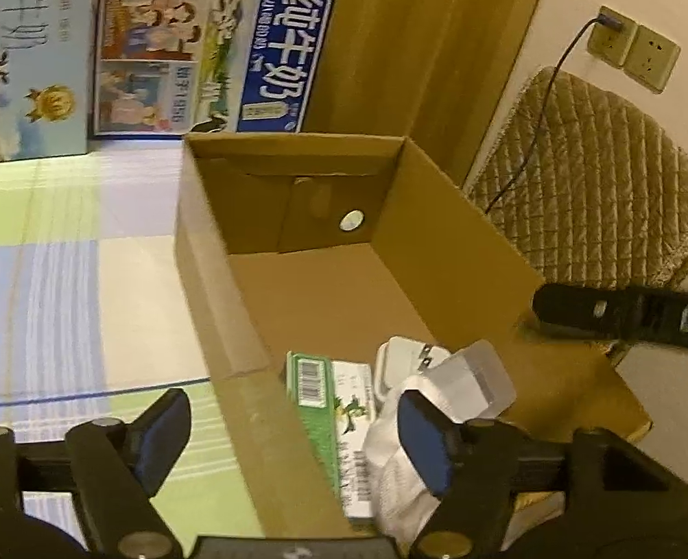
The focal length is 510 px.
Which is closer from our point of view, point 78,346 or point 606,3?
point 78,346

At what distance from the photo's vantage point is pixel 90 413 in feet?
1.049

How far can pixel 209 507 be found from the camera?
29.8 centimetres

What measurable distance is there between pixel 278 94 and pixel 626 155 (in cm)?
53.3

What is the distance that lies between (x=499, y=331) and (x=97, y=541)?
1.226 ft

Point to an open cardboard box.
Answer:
(214,279)

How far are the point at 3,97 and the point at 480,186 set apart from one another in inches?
31.71

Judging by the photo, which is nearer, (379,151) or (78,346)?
(78,346)

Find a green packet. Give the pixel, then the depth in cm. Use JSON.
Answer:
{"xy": [320, 409], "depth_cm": 30.9}

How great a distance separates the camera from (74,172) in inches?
20.10

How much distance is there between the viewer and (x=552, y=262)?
822 millimetres

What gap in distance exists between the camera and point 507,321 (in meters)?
0.386

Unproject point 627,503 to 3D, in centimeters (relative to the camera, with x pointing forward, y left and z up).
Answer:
(6.5, -4.4, -3.4)

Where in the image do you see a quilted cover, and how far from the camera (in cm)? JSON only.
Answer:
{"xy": [598, 183], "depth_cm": 74.3}

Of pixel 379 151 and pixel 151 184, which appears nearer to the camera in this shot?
pixel 379 151

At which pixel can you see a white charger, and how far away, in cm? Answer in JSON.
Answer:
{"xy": [402, 361], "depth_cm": 39.8}

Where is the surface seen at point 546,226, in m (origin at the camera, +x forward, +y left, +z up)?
(0.831, -0.349, 0.089)

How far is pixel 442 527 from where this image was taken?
0.220 feet

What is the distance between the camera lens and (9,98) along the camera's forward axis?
443 millimetres

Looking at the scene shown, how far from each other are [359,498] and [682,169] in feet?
2.120

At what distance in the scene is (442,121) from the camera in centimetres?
94.3
